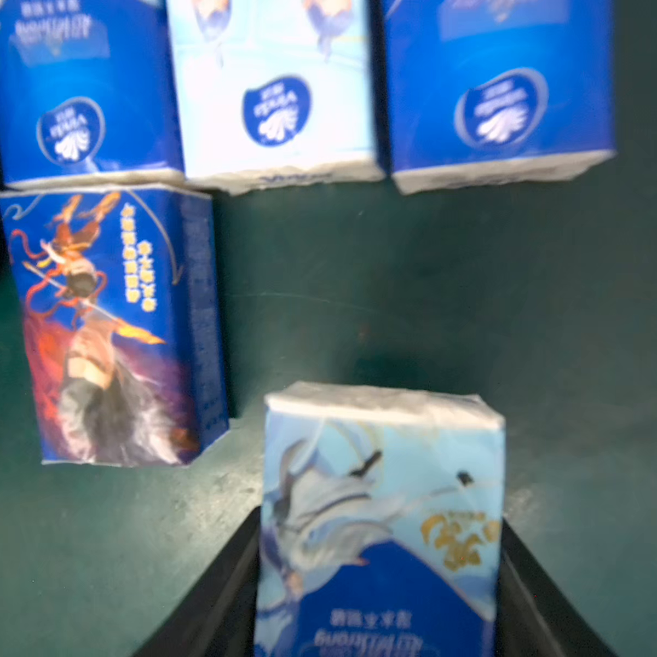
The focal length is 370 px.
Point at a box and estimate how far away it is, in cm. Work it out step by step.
Pixel: (110, 249)
Edges: (103, 187), (126, 465)
Size in pixels = sqrt((126 - 103)^2 + (465 - 187)^2) = 279 px
Physical size ≈ 7.5 cm
Depth = focal length * physical size / size in pixels = 370 * 7.5 / 279 = 9.9 cm
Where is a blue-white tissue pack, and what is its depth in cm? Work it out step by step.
Pixel: (384, 461)
Edges: (261, 518), (500, 531)
Size in pixels = sqrt((500 - 261)^2 + (531 - 518)^2) = 239 px
Physical size ≈ 4.7 cm
Depth = focal length * physical size / size in pixels = 370 * 4.7 / 239 = 7.3 cm
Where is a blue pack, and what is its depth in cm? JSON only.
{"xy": [77, 58], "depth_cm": 9.6}
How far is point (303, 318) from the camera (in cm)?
12.7
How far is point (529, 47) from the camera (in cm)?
8.4
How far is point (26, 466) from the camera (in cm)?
14.8
